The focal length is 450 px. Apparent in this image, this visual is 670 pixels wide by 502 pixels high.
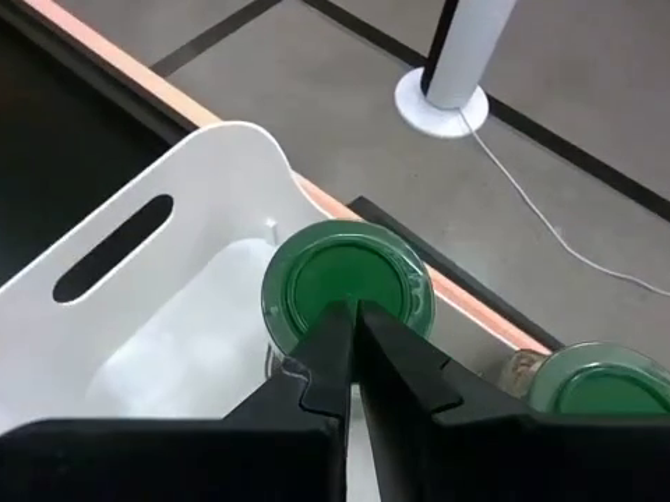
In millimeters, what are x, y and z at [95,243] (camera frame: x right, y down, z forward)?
(-85, -3, 158)

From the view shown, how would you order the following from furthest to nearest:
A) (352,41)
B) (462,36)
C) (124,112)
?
1. (352,41)
2. (462,36)
3. (124,112)

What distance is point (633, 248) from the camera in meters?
1.265

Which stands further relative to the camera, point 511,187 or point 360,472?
point 511,187

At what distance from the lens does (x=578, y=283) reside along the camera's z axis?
1.202m

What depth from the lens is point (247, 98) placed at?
4.587ft

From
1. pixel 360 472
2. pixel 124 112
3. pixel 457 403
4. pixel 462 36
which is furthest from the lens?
pixel 462 36

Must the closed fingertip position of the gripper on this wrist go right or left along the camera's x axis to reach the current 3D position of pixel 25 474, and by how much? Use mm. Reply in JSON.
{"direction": "left", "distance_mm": 30}

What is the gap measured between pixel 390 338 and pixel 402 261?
0.038m

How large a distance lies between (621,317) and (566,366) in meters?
1.254

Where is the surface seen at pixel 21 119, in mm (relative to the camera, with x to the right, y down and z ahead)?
(-195, -82, 272)

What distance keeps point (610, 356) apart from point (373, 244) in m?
0.065

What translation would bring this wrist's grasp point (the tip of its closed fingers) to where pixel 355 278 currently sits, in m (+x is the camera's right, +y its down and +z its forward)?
(-0.001, -0.011, 0.007)

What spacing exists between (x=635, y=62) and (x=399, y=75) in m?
0.857

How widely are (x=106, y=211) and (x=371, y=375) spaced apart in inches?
4.70

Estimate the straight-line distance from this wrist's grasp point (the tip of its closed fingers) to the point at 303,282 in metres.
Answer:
0.018

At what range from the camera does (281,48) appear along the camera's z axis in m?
1.509

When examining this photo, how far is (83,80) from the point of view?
26.8 cm

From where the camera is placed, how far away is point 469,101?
1.406 meters

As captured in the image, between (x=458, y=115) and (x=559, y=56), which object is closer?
(x=458, y=115)

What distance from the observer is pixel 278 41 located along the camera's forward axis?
5.006 ft

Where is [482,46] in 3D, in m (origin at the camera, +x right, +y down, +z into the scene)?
(0.384, -0.535, 1.196)

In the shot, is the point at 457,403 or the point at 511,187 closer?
the point at 457,403

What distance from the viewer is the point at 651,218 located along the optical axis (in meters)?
1.316

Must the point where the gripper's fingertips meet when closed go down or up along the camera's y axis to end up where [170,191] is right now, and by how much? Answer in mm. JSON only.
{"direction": "up", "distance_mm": 41}

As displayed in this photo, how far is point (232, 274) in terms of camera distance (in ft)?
0.749

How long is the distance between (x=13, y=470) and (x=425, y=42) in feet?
5.696
